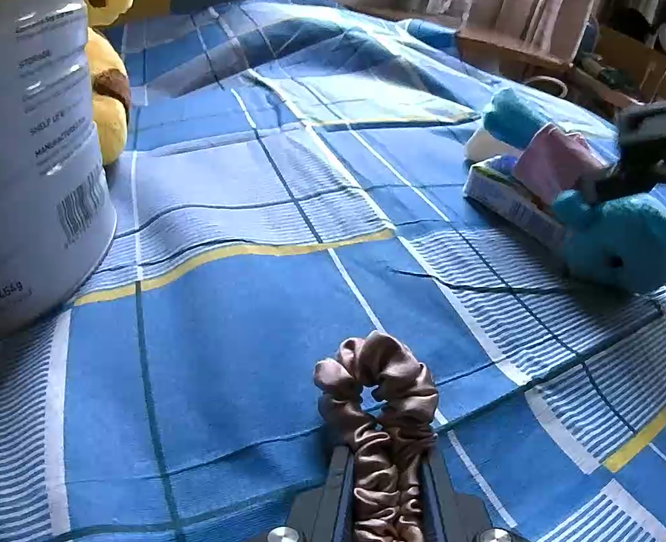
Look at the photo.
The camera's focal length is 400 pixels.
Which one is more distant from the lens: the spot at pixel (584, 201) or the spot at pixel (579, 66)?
The spot at pixel (579, 66).
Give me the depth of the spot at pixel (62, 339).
14.5 cm.
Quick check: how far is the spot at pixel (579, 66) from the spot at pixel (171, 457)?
187.2 cm.
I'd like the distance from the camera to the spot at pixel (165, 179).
24.1 cm.
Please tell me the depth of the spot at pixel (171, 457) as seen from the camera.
11.3 cm.
